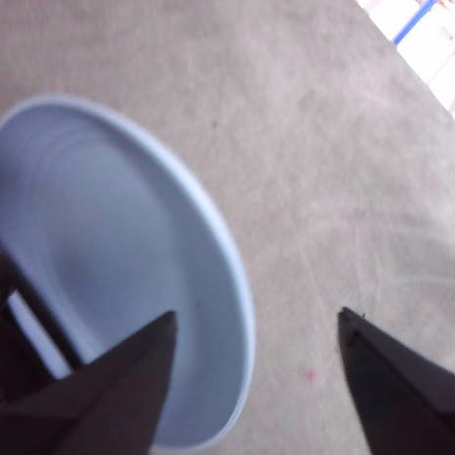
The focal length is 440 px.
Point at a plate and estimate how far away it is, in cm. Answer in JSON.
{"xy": [105, 245], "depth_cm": 25.3}
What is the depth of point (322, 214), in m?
0.476
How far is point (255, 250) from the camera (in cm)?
42.2
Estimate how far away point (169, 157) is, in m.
0.214
